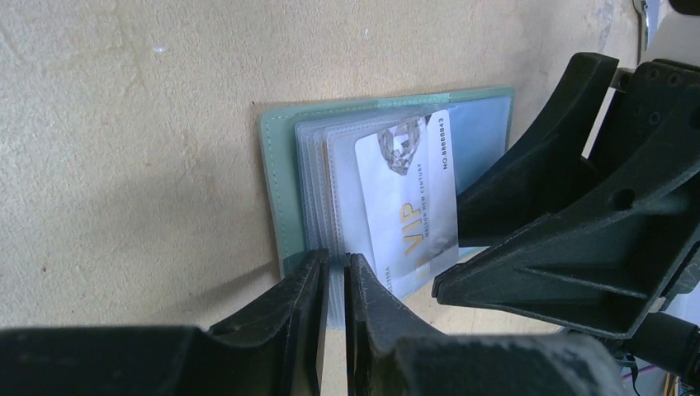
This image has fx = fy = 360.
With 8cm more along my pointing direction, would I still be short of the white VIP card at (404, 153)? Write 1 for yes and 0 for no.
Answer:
0
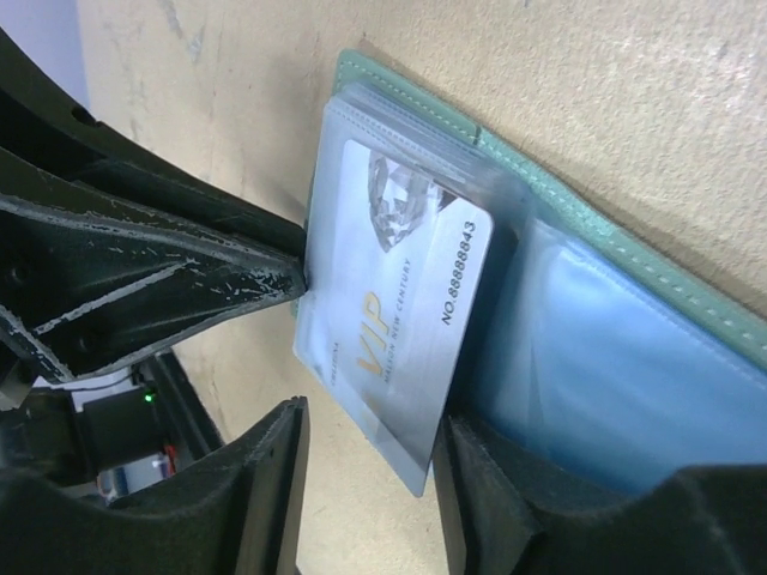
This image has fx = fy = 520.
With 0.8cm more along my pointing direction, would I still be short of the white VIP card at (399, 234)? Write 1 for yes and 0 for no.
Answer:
1
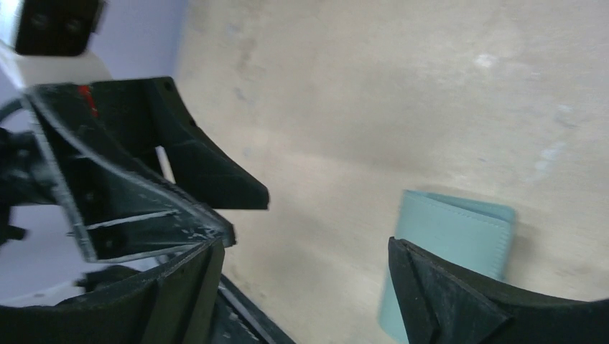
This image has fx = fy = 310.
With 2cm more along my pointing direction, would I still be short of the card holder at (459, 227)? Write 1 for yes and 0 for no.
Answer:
1
